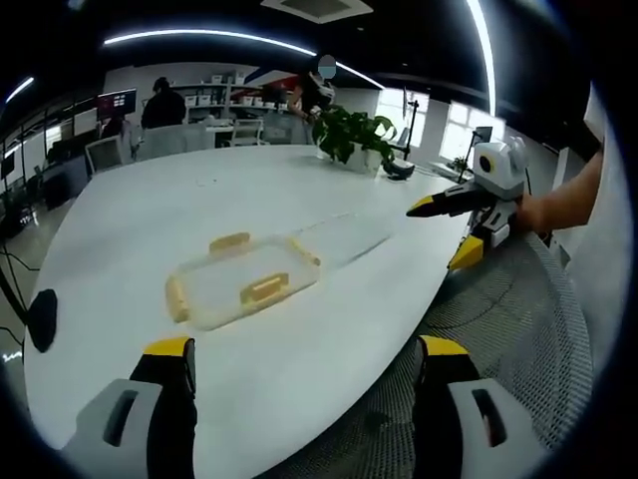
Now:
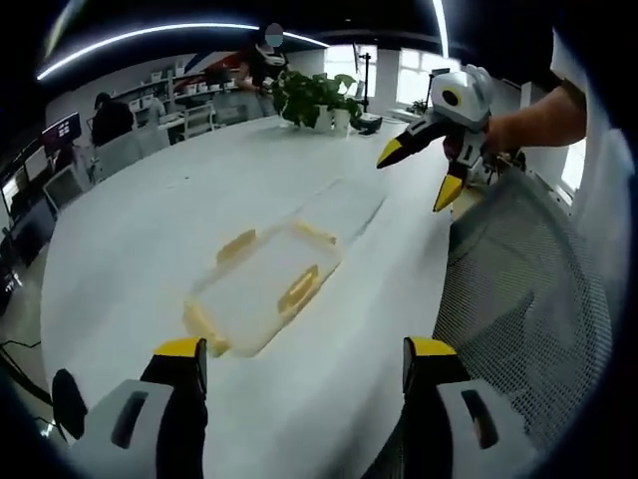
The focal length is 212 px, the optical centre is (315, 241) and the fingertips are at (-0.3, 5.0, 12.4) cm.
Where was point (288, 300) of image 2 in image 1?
[250, 294]
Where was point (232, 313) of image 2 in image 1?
[204, 294]
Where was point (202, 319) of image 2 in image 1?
[179, 291]
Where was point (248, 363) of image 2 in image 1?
[200, 335]
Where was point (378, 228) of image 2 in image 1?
[370, 262]
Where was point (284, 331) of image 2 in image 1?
[243, 321]
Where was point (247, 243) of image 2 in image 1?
[239, 243]
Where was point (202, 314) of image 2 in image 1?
[180, 288]
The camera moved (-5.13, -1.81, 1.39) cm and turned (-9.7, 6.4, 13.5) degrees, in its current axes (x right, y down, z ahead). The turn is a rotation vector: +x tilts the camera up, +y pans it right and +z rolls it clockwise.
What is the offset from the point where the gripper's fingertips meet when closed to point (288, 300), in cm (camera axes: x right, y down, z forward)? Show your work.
In image 1: (250, 294)
Lens distortion: small
Without the rotation = (250, 294) rotated by (9.7, -6.4, -13.5) degrees = (236, 275)
Disparity in x = 236 - 288 = -52 px
Pixels from centre = 236 - 315 = -79 px
Depth = (focal length · move right - pixels from centre · move ahead) / disparity = (212 · (-5.13) - (-79) · 1.39) / (-52) = (-1087.56 - (-109.81)) / (-52) = -977.75 / (-52) = 18.8 cm
Right of the camera ≈ -2.4 cm
Down from the camera ≈ 5.4 cm
Offset = (right, down, depth) - fingertips = (-2.4, 5.4, 18.8) - (-0.3, 5.0, 12.4) = (-2.1, 0.4, 6.4) cm
If I closed now, would that point be between the fingertips? no
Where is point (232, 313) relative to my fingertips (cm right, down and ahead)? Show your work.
In image 1: (204, 294)
Lens distortion: too large to triangulate
Depth by eye ≈ 19.6 cm
Right of the camera ≈ -8.4 cm
Down from the camera ≈ 7.4 cm
Offset = (right, down, depth) - fingertips = (-8.4, 7.4, 19.6) - (-0.3, 5.0, 12.4) = (-8.1, 2.4, 7.2) cm
If I closed now, would that point be between the fingertips? no
